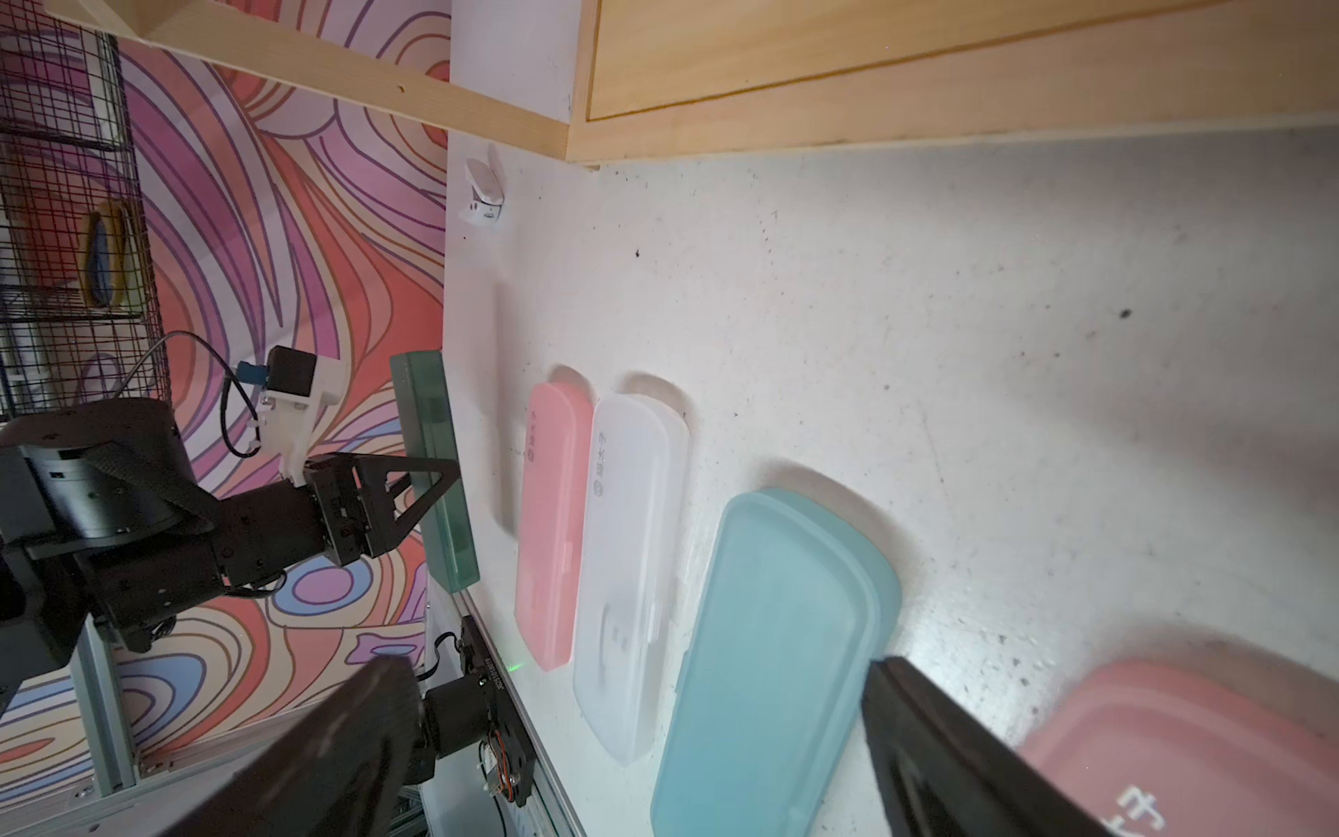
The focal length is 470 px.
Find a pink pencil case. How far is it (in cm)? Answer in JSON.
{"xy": [560, 413], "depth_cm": 33.5}
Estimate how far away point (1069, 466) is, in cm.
12.8
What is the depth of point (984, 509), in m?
0.14
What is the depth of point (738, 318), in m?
0.22
